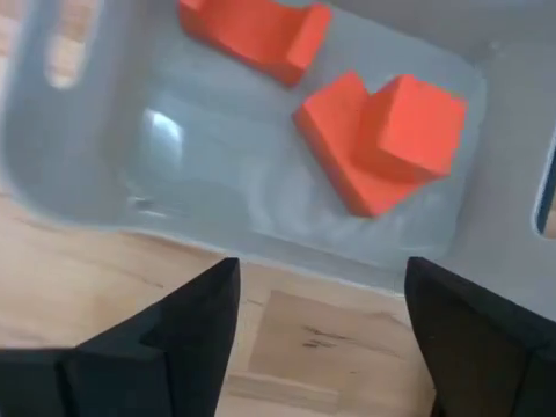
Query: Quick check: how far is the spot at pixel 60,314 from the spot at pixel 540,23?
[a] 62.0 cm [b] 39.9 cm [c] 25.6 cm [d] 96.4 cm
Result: [c]
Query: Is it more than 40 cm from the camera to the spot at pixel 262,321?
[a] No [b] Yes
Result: [a]
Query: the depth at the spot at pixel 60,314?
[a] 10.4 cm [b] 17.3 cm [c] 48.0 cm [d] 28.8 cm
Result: [b]
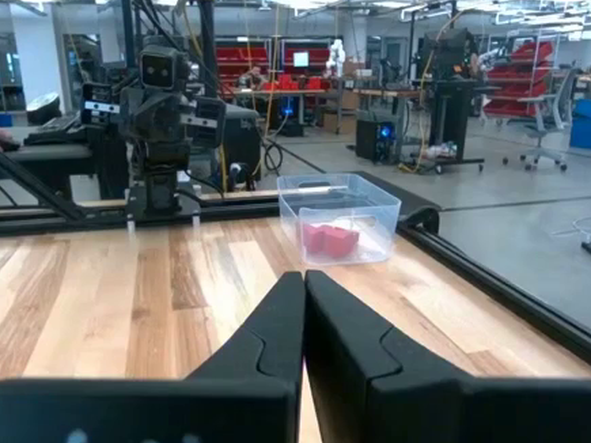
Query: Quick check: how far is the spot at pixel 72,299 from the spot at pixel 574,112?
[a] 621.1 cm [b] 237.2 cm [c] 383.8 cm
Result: [a]
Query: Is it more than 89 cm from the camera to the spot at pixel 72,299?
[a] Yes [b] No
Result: [b]
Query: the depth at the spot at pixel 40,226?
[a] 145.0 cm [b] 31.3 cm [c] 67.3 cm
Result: [c]
